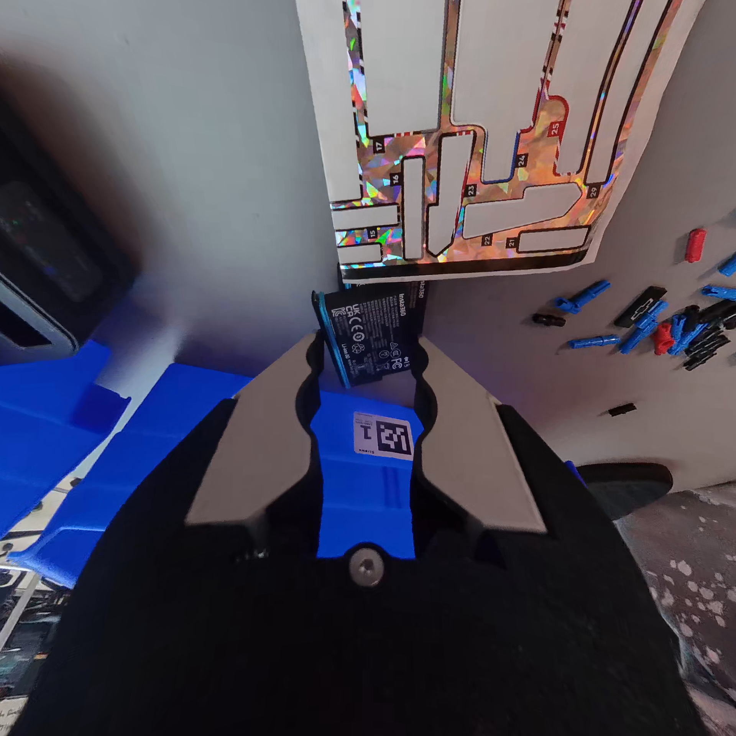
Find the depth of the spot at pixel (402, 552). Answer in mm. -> The depth is 144 mm.
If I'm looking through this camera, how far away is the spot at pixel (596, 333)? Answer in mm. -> Depth: 175 mm.
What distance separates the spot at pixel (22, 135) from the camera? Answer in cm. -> Close to 9.7 cm.
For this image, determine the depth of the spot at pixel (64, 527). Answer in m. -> It's roughly 0.111 m from the lens.
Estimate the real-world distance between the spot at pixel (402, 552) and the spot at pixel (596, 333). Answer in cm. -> I'd say 15.8 cm.
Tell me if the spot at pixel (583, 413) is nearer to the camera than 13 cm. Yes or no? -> No.
